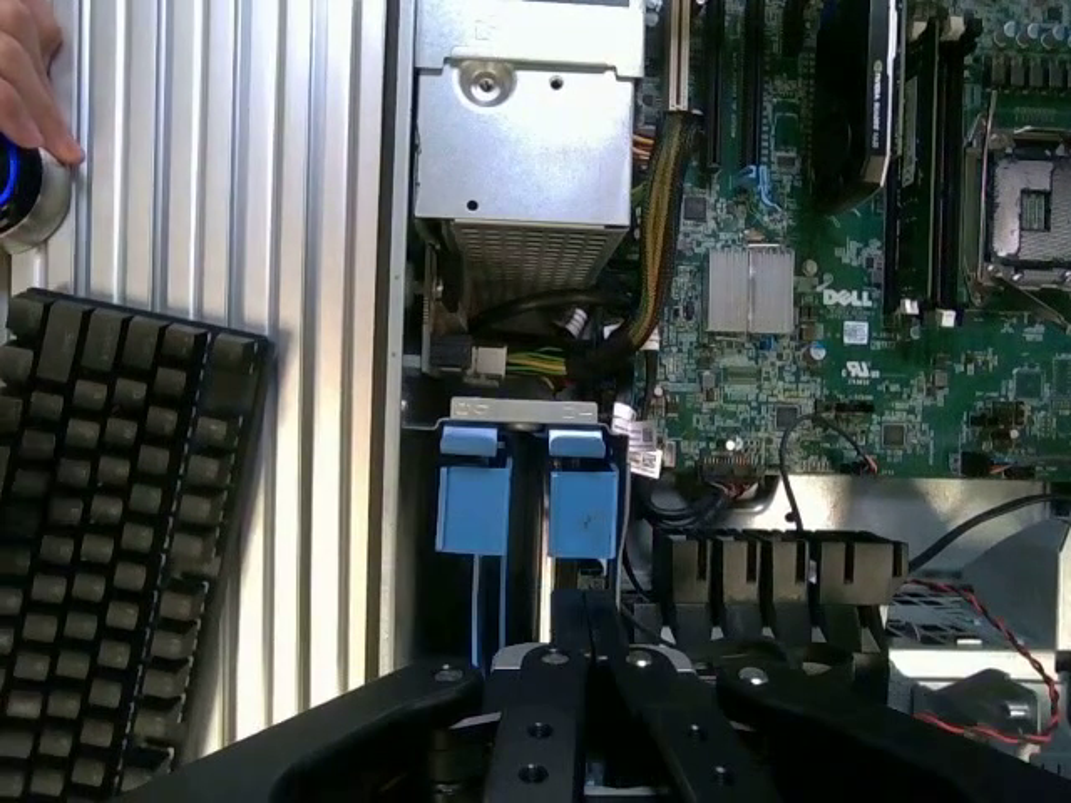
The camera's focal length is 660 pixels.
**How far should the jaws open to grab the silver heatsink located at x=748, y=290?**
Approx. 4.4 cm.

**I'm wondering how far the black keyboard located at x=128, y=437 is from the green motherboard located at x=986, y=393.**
Approx. 44.1 cm.

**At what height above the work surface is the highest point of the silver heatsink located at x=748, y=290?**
Approx. 2.4 cm.

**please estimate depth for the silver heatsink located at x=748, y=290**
Approx. 33.5 cm.

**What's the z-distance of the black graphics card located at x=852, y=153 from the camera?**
Approx. 28.7 cm.

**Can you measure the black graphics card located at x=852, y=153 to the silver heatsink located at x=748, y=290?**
Approx. 7.7 cm.

